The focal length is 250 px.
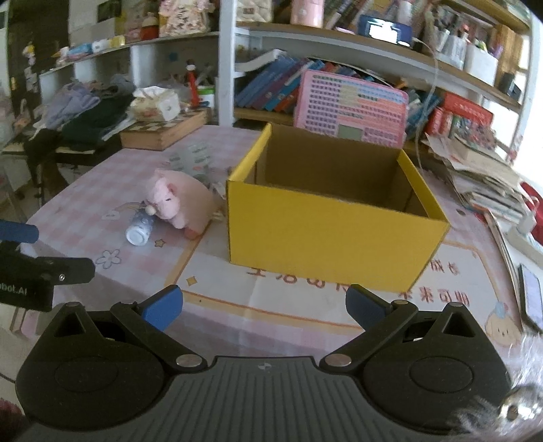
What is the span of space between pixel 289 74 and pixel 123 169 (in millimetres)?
553

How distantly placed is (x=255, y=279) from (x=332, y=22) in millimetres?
734

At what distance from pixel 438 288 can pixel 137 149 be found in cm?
71.8

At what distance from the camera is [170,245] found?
0.338 m

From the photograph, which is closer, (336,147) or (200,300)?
(200,300)

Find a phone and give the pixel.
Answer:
(531, 295)

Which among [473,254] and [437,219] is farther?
[473,254]

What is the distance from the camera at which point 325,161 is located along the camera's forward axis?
0.426 meters

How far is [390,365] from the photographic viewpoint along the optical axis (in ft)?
0.164

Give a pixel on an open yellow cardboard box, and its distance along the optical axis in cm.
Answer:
[325,231], 25.6 cm

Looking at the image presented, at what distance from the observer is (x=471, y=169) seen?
44.8 cm

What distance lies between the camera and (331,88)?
2.063 feet

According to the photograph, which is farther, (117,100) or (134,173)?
(117,100)

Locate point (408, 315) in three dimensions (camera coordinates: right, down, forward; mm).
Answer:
(50, 31, 73)

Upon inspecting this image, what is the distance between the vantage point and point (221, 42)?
0.583 meters

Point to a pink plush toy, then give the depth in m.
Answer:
(180, 200), 0.308 m

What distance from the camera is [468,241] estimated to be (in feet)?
1.267

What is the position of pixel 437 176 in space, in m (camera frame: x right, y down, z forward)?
(0.514, -0.144, 0.603)

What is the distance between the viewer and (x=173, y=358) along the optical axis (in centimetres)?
5.6

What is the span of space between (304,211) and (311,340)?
0.134 meters

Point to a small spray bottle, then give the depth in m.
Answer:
(139, 228), 0.317 m
